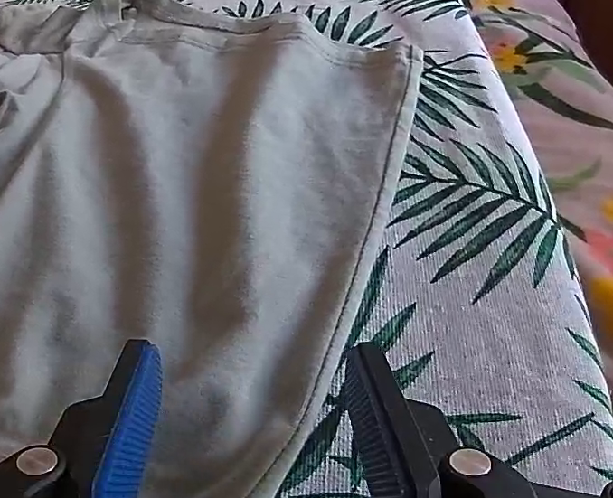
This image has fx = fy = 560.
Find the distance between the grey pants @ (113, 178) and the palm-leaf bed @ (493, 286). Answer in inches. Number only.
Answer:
4.8
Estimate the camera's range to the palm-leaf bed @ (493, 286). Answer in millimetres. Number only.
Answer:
154
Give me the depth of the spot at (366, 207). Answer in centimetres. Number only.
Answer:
17.2
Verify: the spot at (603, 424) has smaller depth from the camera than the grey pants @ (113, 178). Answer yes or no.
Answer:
Yes.
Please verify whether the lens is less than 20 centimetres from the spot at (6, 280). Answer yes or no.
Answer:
Yes.
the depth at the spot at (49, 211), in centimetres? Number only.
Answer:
17.7
